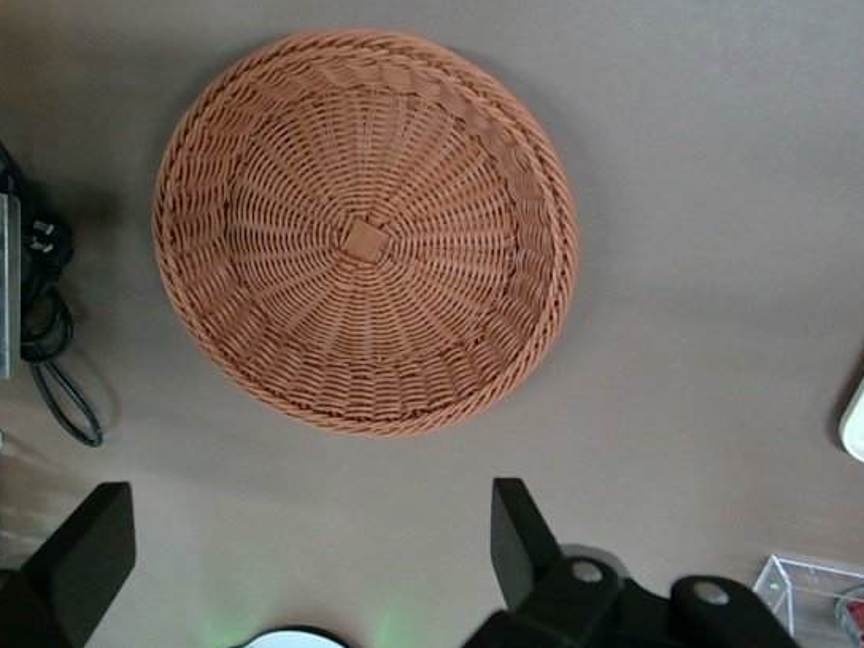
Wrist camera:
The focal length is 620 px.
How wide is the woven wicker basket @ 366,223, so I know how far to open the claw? About 28.5 centimeters across.
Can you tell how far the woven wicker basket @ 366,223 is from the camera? Around 44.7 centimeters.
